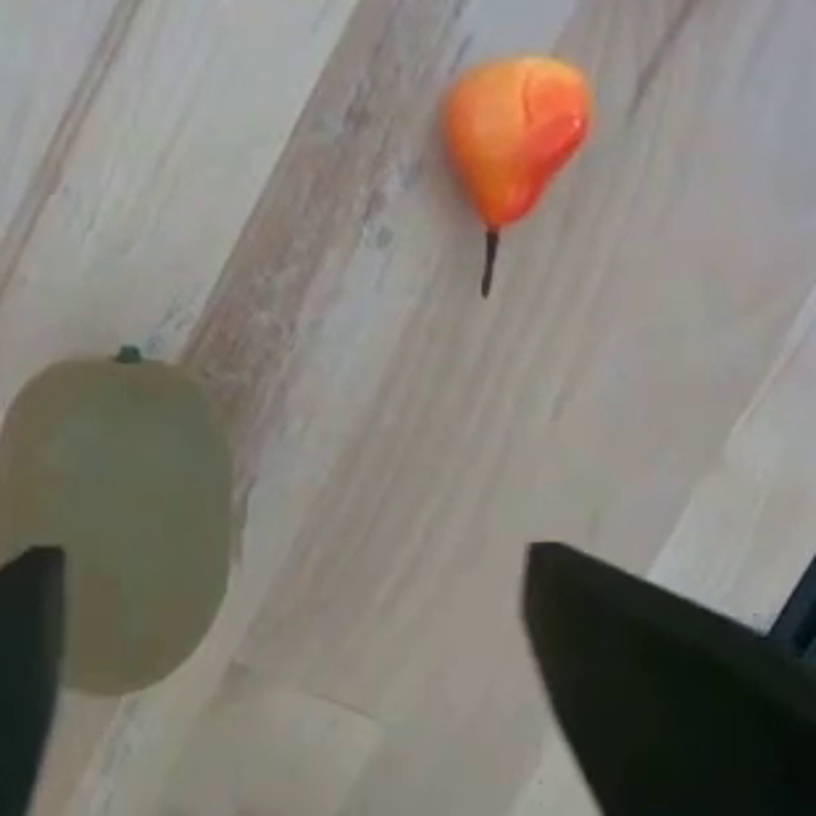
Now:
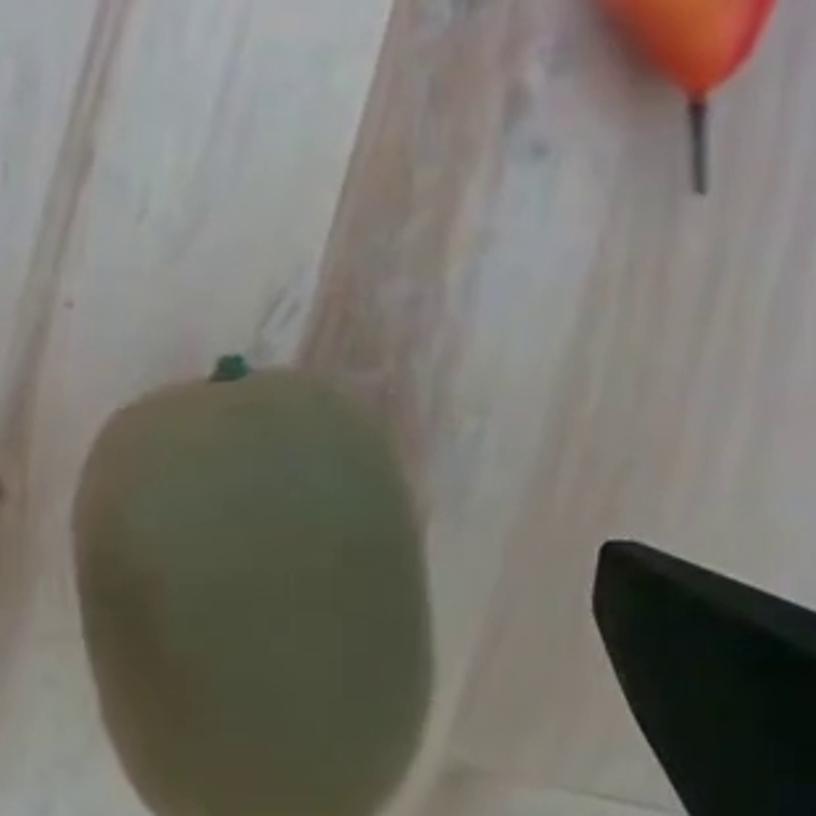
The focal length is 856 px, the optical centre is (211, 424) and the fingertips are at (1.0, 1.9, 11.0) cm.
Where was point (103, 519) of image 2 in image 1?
[20, 441]
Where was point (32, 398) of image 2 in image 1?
out of view
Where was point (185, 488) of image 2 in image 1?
[78, 432]
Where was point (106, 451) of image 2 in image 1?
[29, 398]
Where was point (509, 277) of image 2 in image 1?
[346, 325]
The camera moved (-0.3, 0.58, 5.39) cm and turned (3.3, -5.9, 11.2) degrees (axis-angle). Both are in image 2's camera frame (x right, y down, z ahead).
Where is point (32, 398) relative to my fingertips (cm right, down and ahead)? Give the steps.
Match in image 1: out of view, so can't triangulate
Estimated depth ~ 14.4 cm
Right of the camera = (x - centre x) * depth / focal length = (32 - 211) * 14.4 / 856 = -3.0 cm
Down from the camera = (y - centre y) * depth / focal length = (398 - 424) * 14.4 / 856 = -0.4 cm
Offset = (right, down, depth) - fingertips = (-3.0, -0.4, 14.4) - (1.0, 1.9, 11.0) = (-4.0, -2.3, 3.4) cm
Between the fingers? no
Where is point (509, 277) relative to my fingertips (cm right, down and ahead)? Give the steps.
Match in image 1: (346, 325)
Lens distortion: small
Corrected for the turn = (346, 325) rotated by (-3.3, 5.9, -11.2) degrees = (419, 340)
Parallax in x = 419 - 509 = -90 px
Pixels from centre = 419 - 211 = 208 px
Depth = (focal length * move right - pixels from centre * move ahead) / parallax = (856 * (-0.3) - 208 * 5.39) / (-90) = (-256.8 - 1121.12) / (-90) = -1377.92 / (-90) = 15.3 cm
Right of the camera = (x - centre x) * depth / focal length = (509 - 211) * 15.3 / 856 = 5.3 cm
Down from the camera = (y - centre y) * depth / focal length = (277 - 424) * 15.3 / 856 = -2.6 cm
Offset = (right, down, depth) - fingertips = (5.3, -2.6, 15.3) - (1.0, 1.9, 11.0) = (4.3, -4.5, 4.3) cm
Between the fingers? no
